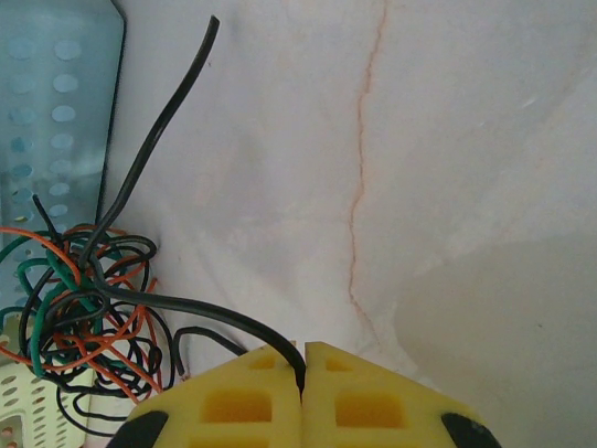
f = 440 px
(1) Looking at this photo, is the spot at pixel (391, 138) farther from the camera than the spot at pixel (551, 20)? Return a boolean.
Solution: True
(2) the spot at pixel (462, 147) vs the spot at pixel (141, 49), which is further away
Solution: The spot at pixel (141, 49).
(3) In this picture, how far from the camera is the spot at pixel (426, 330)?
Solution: ~88 mm.
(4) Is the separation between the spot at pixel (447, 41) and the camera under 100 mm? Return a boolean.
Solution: True
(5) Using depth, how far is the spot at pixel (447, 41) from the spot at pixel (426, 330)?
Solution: ~54 mm.
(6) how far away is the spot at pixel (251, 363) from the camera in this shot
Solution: ~81 mm.
